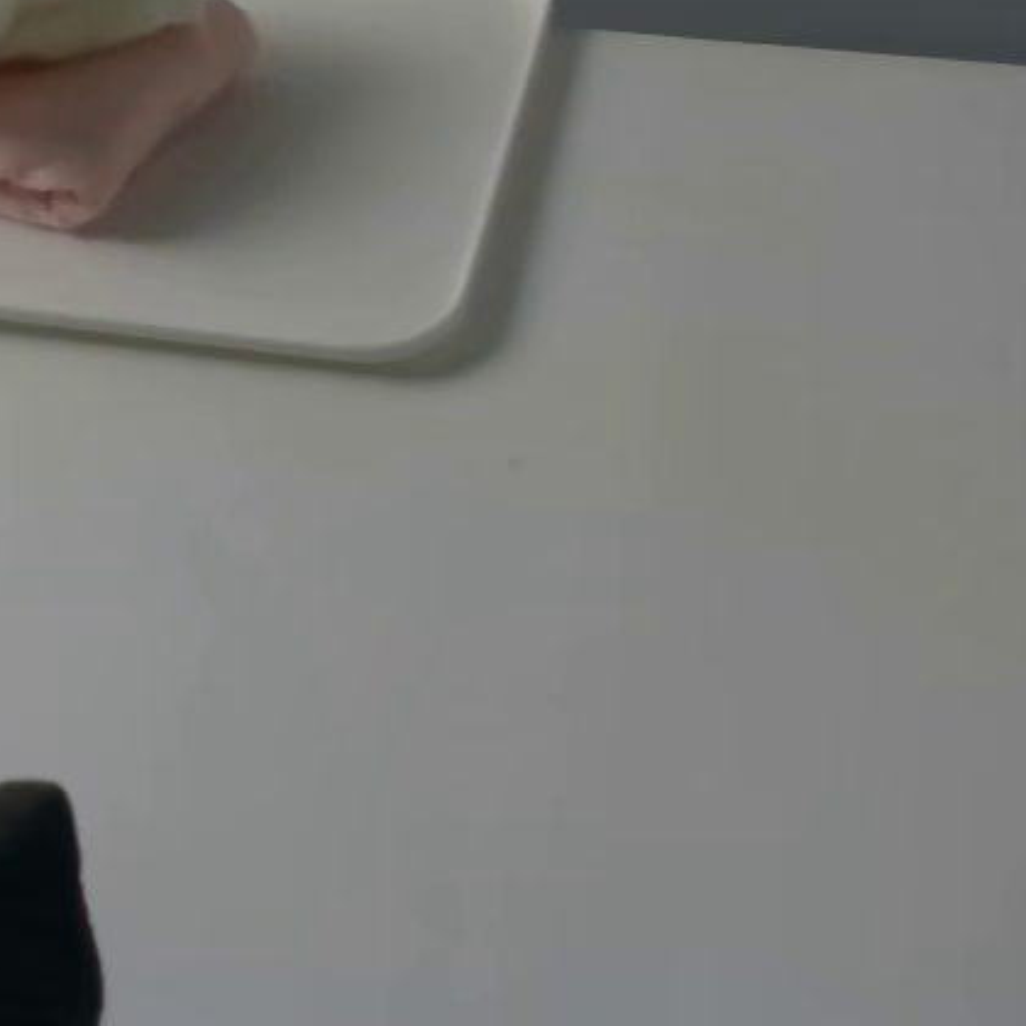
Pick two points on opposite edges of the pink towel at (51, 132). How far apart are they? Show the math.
True size ≈ 5.9 cm
Opposite edges: (33, 65), (77, 228)
Apparent size = √((77 - 33)² + (228 - 65)²) = 169 px
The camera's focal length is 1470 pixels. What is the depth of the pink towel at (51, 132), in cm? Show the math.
Depth = focal length × true size / apparent size = 1470 × 5.9 / 169 = 51.3 cm
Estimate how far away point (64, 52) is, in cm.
53.0
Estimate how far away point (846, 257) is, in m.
0.552
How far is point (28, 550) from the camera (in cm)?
45.4
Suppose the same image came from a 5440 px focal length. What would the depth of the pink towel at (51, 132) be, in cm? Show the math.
Depth = focal length × true size / apparent size = 5440 × 5.9 / 169 = 189.9 cm
